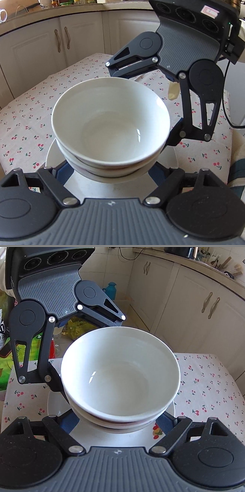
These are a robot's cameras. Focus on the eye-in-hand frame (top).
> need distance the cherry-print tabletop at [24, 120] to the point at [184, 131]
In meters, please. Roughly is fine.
Just about 0.35 m.
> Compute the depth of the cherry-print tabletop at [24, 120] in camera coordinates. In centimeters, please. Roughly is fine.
Roughly 29 cm from the viewpoint.
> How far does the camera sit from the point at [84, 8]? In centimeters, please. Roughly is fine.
The point at [84, 8] sits about 60 cm away.
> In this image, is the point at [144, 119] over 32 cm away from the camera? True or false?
False.
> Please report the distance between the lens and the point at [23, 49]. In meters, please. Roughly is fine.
The camera is 0.48 m from the point at [23, 49].
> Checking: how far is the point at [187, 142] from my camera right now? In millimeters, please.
Close to 249 mm.
